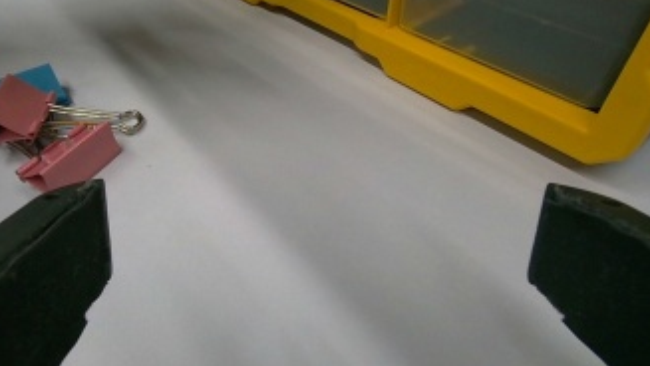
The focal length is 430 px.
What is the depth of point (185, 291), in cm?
16.4
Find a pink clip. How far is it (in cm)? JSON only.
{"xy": [76, 156], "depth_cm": 20.5}
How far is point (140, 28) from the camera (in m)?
0.331
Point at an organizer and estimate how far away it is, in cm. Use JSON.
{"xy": [523, 16], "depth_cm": 19.5}
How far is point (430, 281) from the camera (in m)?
0.160
